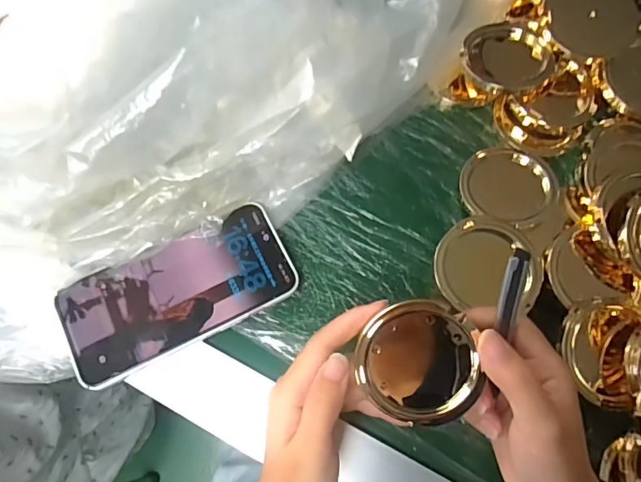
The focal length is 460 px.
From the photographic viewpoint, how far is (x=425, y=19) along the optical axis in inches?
11.30

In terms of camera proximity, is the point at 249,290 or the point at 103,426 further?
the point at 103,426

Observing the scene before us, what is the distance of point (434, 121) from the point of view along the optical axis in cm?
38.6

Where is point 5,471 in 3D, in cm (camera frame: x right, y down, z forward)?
(-36.8, 26.9, 53.2)

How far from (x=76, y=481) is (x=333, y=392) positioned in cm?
64.2

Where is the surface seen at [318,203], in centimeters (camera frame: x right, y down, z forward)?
(-0.2, -2.9, 36.0)

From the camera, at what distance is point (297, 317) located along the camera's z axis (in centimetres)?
33.4

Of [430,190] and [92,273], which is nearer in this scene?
[92,273]

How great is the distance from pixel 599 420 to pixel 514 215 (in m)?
0.154

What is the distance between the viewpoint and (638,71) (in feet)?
1.176

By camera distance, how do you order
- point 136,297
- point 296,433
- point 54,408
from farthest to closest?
point 54,408 > point 136,297 > point 296,433

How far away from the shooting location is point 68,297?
31.8 centimetres

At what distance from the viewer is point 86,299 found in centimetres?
31.8

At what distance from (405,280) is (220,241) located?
0.140m

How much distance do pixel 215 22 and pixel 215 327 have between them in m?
0.198

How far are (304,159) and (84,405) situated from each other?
0.599 metres

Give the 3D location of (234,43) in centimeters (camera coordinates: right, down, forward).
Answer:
(-5.2, -12.0, 27.7)

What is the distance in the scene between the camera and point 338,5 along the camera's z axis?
0.952ft

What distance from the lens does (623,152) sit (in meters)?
0.331

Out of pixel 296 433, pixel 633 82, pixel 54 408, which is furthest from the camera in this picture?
pixel 54 408

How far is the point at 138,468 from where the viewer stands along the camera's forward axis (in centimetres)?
96.9

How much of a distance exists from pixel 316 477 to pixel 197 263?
16.4 cm

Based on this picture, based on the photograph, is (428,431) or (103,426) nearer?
(428,431)
